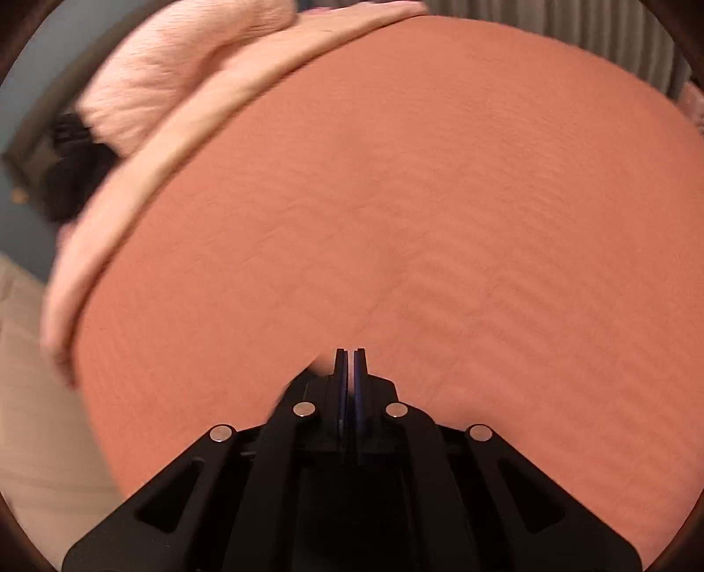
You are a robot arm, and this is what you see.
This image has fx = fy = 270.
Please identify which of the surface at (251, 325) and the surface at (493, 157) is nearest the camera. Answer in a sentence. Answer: The surface at (251, 325) and the surface at (493, 157) differ in depth, and the closer of them is the surface at (251, 325).
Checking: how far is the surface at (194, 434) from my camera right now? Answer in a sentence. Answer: Seen from the camera, the surface at (194, 434) lies at a depth of 17.0 cm.
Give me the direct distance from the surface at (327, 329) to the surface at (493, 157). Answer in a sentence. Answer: Going straight from the surface at (327, 329) to the surface at (493, 157) covers 24.0 cm.
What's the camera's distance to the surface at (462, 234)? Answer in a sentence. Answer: Along the camera's viewing axis, the surface at (462, 234) is 20.9 cm out.
